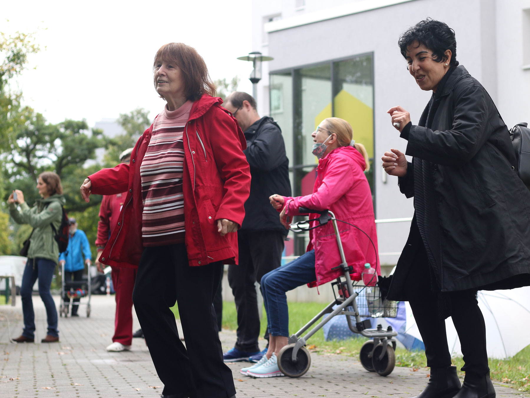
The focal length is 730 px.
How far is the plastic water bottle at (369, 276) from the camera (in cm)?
580.9
